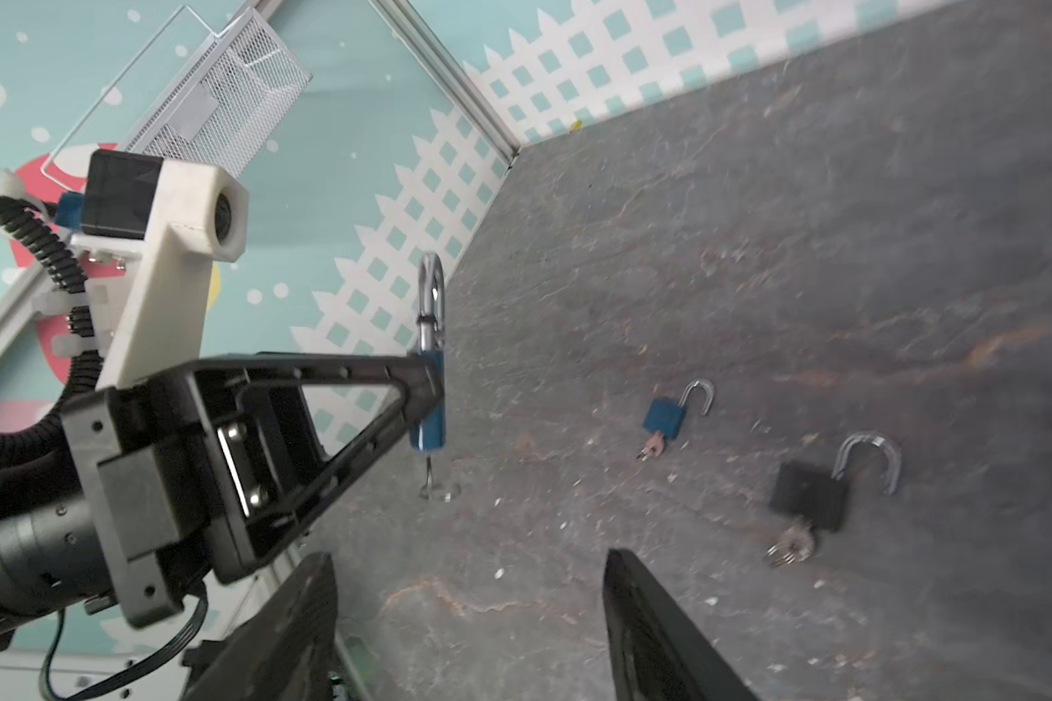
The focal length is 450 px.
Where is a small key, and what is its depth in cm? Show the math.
Location: (793, 549)
Edges: (775, 567), (811, 529)
Size in the image = sqrt((811 - 775)^2 + (567 - 529)^2) = 52 px
Physical size ≈ 2.9 cm
Depth = focal length * physical size / size in the image = 450 * 2.9 / 52 = 25.1 cm
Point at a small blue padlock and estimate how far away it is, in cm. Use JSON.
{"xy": [667, 412], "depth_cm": 35.0}
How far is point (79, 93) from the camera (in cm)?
52.9
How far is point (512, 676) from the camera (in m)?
0.338
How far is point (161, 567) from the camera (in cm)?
12.7
